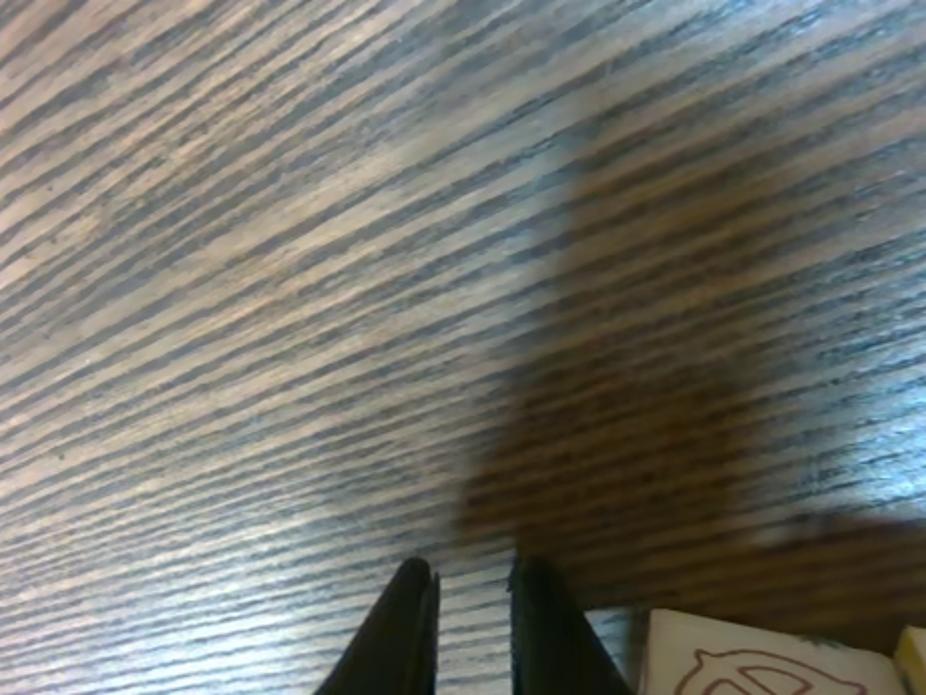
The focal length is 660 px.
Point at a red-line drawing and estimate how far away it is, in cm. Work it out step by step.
Pixel: (792, 691)
Edge pixels: (677, 685), (864, 685)
Span in the image = 864 - 677 = 187 px
Actual span: about 2.2 cm
Depth = focal length * actual span / span in the image = 660 * 2.2 / 187 = 7.8 cm
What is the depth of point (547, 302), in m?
0.08
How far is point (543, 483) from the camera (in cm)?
9.0
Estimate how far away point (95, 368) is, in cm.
10.8
